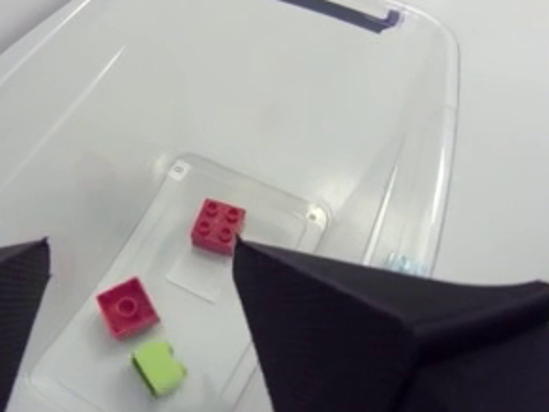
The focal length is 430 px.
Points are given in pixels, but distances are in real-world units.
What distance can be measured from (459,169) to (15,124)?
1.221 ft

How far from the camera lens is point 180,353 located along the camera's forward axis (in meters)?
0.276

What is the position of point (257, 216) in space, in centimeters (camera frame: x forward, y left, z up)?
(33.4, 1.3, -0.8)

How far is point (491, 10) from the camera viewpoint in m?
0.545

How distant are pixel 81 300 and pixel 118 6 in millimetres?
199

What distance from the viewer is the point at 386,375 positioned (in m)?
0.056

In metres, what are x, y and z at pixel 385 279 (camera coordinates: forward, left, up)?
(0.072, -0.020, -0.013)

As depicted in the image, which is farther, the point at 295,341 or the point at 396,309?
the point at 295,341

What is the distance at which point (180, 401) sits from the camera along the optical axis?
26.0 cm

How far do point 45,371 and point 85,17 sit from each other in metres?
0.234

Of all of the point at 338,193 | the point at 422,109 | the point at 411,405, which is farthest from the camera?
the point at 338,193

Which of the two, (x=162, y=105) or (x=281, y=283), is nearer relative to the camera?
(x=281, y=283)

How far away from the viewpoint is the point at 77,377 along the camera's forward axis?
254mm

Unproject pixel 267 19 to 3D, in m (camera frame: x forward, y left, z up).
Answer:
(0.239, 0.000, 0.110)

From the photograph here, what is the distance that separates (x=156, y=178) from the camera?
1.056 ft

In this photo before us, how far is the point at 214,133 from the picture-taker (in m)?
0.365

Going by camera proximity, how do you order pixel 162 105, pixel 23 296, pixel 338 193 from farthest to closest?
1. pixel 338 193
2. pixel 162 105
3. pixel 23 296

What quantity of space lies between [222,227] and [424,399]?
259mm

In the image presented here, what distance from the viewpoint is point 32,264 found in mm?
78

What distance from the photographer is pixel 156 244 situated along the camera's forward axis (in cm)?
31.0

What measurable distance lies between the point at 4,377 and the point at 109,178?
202mm

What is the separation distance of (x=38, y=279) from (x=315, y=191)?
28.4 centimetres
